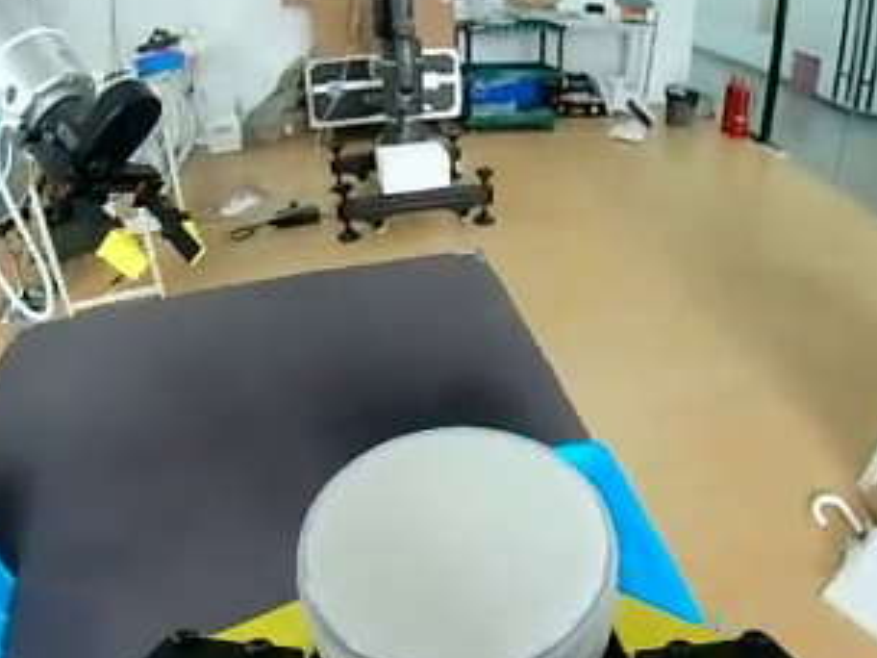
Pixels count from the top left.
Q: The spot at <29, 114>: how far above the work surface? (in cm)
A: 32.0 centimetres
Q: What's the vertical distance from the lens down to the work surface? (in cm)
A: 38.6 centimetres
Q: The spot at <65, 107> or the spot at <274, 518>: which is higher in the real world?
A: the spot at <65, 107>
